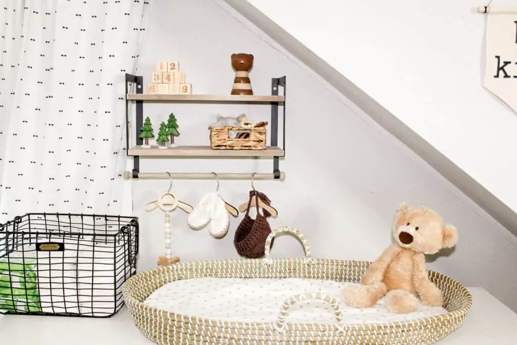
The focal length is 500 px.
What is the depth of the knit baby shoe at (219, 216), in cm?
188.8
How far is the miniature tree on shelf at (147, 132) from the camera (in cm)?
184.9
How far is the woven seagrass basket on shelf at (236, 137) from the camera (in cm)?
178.9
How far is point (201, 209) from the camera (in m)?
1.907
